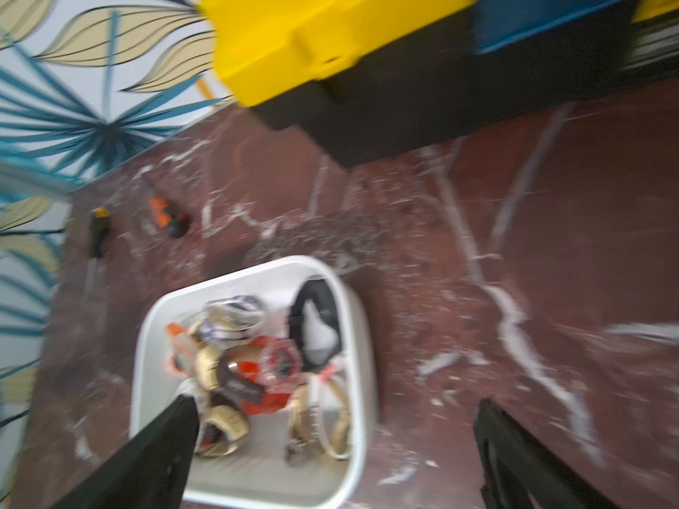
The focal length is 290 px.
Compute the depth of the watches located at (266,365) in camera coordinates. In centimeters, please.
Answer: around 23.5 centimeters
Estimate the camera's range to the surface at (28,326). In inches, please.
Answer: around 23.4 inches
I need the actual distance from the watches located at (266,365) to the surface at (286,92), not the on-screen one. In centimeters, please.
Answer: around 19.2 centimeters
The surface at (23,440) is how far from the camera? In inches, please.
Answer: around 19.9 inches
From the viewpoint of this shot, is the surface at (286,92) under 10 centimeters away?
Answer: no
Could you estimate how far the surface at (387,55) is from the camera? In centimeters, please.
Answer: around 15.6 centimeters
